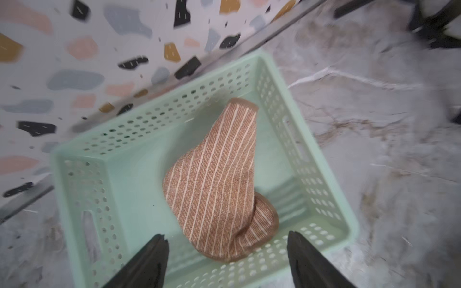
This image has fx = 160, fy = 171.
(1) Quick one: is the mint green basket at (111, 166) leftward of the tool tip?
Solution: yes
(2) Please estimate how far the mint green basket lies ahead of the gripper tips along its pointing axis. In cm, please. Answer in a sentence.
Solution: The mint green basket is 18.5 centimeters ahead.
(3) Under 7 centimeters from my fingertips to the probably limp dishcloth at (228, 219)?
Solution: no
